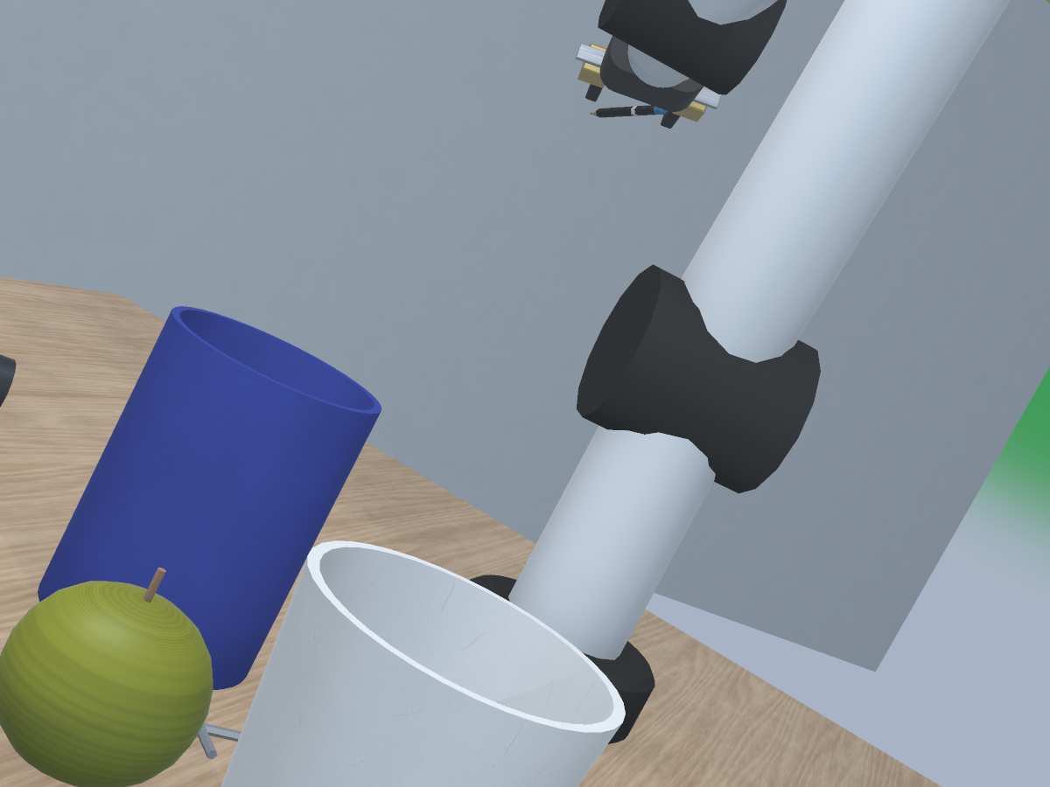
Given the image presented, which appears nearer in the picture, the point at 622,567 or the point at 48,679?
the point at 48,679

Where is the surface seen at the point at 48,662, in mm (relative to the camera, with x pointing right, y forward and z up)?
(-129, 387, -73)

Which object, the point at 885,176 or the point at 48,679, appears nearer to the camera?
the point at 48,679

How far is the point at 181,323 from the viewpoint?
0.496 meters

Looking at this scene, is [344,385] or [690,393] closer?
[344,385]

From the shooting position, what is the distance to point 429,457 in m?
4.601

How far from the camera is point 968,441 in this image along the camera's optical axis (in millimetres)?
5584

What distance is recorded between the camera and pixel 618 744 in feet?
2.209

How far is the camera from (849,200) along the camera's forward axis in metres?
0.611

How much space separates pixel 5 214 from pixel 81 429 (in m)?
3.333

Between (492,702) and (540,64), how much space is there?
4.148 meters

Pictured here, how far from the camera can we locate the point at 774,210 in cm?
61.6

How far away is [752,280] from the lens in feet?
2.044

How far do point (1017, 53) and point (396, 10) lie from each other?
91.48 inches

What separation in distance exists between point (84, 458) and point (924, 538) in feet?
17.461

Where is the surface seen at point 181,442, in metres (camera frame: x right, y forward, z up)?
(-0.117, 0.486, -0.017)

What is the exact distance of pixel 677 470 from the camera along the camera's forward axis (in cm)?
64.4
